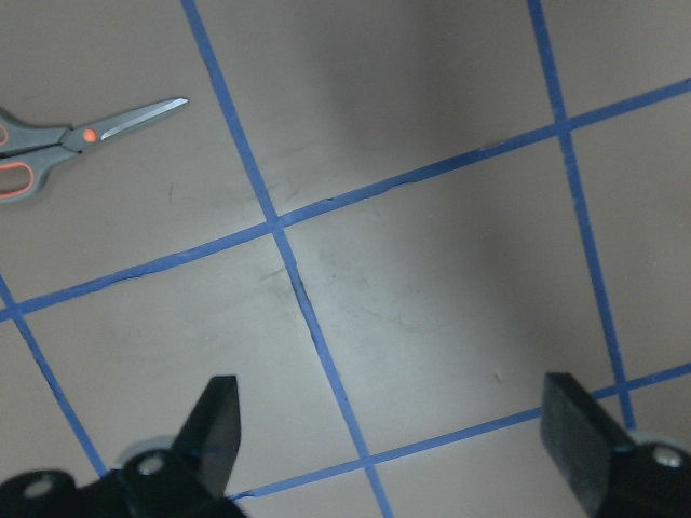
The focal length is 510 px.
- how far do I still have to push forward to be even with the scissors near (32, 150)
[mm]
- Still 243 mm.
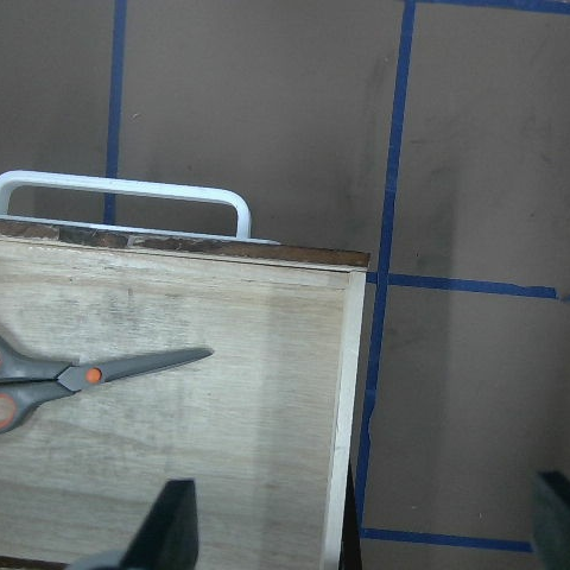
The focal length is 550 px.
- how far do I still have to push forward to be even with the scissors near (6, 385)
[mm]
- Still 205 mm.
